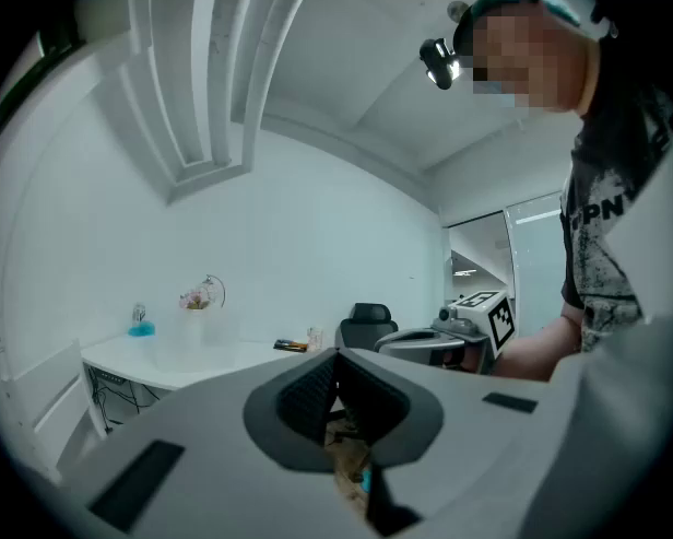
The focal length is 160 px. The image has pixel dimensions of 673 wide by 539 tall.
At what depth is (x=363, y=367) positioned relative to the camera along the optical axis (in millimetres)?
80

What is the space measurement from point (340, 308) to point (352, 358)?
1270 mm

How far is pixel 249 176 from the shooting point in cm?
108.9

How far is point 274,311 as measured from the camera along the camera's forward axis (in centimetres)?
108.9

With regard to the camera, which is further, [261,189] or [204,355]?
[261,189]

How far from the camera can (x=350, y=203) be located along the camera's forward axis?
59.39 inches

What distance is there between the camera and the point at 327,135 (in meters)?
1.669

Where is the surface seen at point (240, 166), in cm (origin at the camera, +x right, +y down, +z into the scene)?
(-74.9, -80.7, 105.7)

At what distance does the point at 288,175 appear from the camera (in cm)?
124.5

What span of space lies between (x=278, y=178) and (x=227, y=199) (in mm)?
434

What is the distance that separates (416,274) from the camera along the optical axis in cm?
187.6

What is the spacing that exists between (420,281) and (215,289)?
2.019 m

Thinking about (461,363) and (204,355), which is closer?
(461,363)

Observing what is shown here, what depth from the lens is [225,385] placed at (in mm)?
57

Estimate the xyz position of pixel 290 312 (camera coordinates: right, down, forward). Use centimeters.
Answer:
(-33.2, 30.7, 114.0)

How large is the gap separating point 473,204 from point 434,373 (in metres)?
2.982

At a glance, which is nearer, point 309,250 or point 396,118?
point 309,250

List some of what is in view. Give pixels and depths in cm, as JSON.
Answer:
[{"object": "flowers", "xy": [195, 299], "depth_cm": 54.2}]
